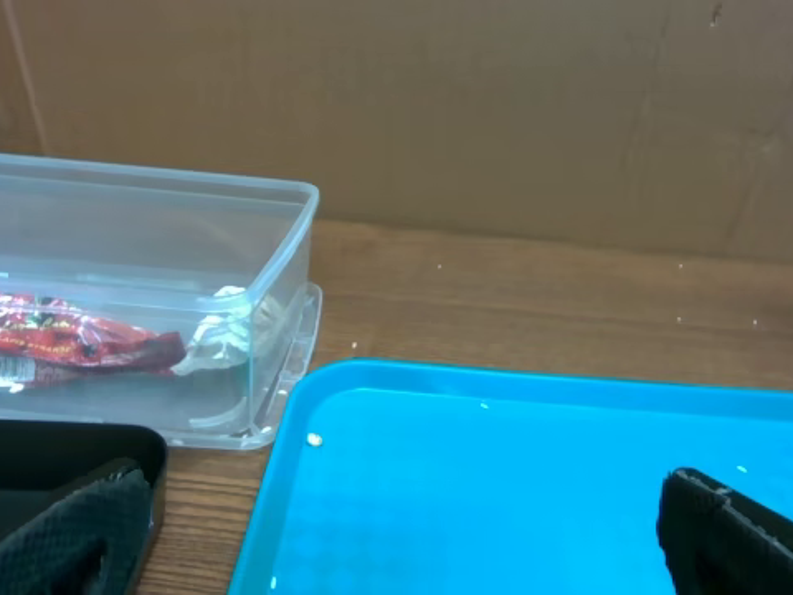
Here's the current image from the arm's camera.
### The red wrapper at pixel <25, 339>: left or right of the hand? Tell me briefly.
Left!

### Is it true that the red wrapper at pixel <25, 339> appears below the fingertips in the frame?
No.

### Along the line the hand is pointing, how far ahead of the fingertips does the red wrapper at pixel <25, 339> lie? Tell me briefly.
Looks like 0.205 metres.

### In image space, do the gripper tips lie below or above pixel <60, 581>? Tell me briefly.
In the picture, the gripper tips are above pixel <60, 581>.

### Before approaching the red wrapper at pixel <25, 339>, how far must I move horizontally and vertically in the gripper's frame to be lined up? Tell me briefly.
Move the gripper 0.229 metres left and 0.090 metres down.

